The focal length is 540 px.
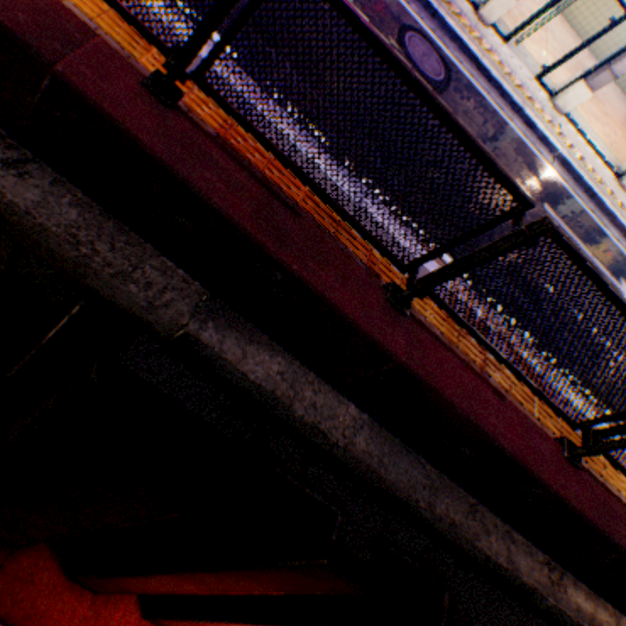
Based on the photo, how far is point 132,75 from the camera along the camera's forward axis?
3.31 metres

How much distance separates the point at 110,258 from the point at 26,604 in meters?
6.87

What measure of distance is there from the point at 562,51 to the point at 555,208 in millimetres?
8003

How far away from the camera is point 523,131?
11064mm

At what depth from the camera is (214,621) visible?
25.6 feet

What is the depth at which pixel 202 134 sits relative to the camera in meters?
3.53

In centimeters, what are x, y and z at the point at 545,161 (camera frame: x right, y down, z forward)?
(503, -335, 1126)

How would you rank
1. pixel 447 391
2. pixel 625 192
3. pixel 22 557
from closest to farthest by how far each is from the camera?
pixel 447 391 → pixel 22 557 → pixel 625 192

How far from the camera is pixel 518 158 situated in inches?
407

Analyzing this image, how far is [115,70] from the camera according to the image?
3243 mm

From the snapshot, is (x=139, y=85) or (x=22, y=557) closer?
(x=139, y=85)

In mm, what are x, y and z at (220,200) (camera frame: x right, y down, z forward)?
(-598, -758, 3449)

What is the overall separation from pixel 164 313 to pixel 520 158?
891cm

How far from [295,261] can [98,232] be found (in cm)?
136

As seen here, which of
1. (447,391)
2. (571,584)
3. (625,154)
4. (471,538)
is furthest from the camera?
(625,154)

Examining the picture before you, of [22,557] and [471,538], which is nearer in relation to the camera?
[471,538]

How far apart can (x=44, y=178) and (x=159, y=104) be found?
0.94 m

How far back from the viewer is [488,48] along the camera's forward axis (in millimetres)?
11030

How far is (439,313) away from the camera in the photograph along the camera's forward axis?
20.8 feet

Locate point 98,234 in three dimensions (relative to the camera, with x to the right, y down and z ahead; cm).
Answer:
(-147, -57, 369)

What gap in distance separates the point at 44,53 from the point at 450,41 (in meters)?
9.48

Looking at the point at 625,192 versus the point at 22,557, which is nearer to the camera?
the point at 22,557

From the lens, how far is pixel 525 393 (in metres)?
6.93
